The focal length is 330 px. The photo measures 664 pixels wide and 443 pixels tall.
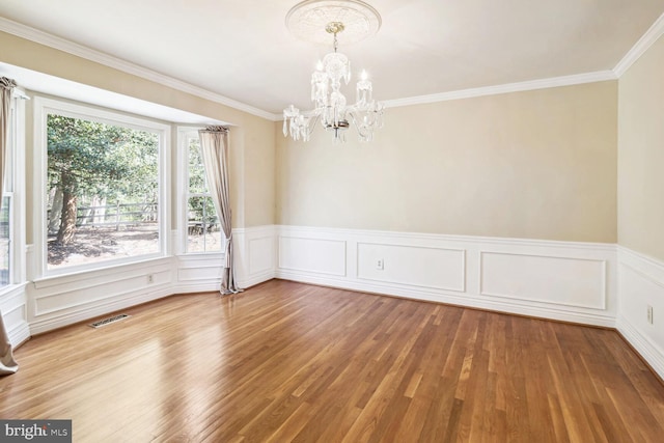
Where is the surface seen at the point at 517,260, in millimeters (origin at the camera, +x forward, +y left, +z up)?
(4012, -2280, -485)

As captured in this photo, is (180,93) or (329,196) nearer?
(180,93)

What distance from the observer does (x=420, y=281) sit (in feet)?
15.0

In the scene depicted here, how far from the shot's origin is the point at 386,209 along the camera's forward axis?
4789mm

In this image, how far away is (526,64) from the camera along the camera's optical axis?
3357 millimetres

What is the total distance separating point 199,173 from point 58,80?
6.66ft

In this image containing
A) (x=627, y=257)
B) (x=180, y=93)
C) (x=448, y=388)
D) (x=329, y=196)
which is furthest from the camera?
(x=329, y=196)

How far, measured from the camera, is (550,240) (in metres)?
3.84

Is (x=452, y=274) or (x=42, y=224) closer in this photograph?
(x=42, y=224)

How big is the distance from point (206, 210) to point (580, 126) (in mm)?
4927

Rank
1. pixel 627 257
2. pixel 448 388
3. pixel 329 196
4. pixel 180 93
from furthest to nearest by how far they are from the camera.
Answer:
pixel 329 196 > pixel 180 93 > pixel 627 257 > pixel 448 388

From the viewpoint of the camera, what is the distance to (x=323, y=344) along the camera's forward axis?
10.4 feet

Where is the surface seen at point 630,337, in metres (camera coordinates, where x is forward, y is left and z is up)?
(3.20, -2.93, -1.14)

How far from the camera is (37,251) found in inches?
132

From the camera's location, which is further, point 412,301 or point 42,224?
point 412,301

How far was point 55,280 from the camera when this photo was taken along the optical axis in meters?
3.46

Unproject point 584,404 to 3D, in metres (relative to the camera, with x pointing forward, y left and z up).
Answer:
(2.25, -1.74, -1.26)

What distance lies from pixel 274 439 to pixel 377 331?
181cm

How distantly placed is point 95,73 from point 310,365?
3.45 metres

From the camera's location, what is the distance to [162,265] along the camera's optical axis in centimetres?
458

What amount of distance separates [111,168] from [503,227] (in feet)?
16.2

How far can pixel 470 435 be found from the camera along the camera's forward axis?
195 centimetres

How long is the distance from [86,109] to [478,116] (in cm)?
467
